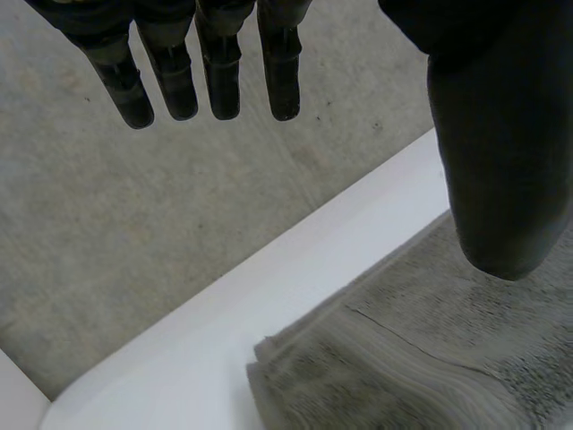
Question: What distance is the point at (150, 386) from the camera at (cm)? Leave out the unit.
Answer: 39.3

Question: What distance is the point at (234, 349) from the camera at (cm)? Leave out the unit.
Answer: 37.4

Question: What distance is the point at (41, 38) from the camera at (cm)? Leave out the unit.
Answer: 54.3

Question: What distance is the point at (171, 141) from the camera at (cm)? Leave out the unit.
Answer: 61.6

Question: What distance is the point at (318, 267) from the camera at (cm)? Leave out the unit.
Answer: 46.0

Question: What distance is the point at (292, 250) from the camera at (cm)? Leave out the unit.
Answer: 57.5

